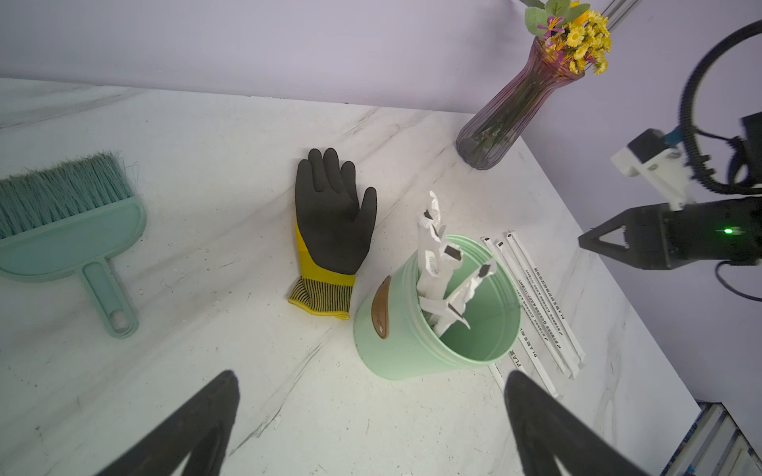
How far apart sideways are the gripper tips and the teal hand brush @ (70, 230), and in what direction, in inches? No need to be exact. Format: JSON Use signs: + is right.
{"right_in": -12}
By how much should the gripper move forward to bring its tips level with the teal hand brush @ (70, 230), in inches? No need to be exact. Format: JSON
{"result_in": 7}
